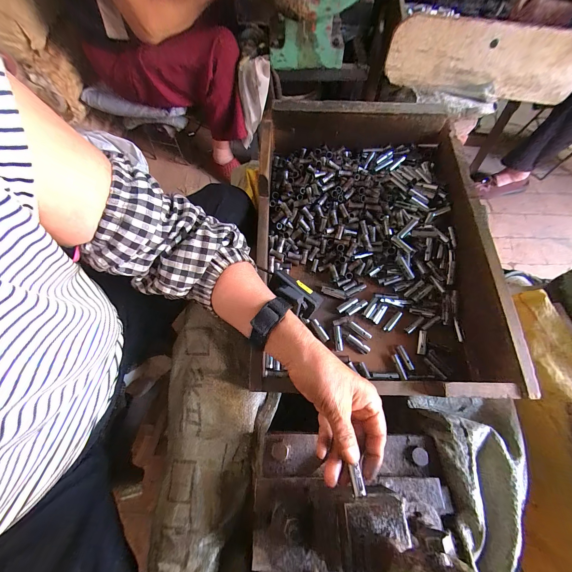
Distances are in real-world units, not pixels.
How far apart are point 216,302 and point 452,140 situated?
473 mm

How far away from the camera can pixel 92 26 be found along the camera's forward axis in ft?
2.34

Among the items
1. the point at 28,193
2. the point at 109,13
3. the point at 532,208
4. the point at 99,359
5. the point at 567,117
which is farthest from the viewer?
the point at 532,208

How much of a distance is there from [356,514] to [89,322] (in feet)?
1.00

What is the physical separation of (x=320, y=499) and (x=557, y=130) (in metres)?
1.23

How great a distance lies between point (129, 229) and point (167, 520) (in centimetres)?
33.7

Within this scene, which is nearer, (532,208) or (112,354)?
(112,354)

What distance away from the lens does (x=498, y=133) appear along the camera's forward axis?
3.107ft

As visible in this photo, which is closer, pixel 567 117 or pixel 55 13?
pixel 55 13

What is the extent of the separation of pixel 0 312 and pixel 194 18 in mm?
967

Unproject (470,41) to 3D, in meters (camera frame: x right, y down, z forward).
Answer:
(0.486, -0.646, 0.684)

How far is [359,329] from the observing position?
15.67 inches

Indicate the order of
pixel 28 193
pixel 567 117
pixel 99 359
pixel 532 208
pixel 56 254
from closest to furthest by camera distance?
pixel 28 193 → pixel 56 254 → pixel 99 359 → pixel 567 117 → pixel 532 208

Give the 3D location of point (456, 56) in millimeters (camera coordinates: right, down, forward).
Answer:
(466, -629, 711)

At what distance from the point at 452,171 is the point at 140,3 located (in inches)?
32.36

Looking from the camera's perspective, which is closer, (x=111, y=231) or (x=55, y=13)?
(x=111, y=231)

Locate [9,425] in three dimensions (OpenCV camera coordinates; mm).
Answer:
(-223, 112, 209)

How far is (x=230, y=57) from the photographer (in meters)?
0.74

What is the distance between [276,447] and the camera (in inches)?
12.35

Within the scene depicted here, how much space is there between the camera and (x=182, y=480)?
0.32 meters

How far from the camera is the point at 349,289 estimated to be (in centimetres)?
42.1

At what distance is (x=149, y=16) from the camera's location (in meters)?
0.65

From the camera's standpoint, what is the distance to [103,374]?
308 millimetres
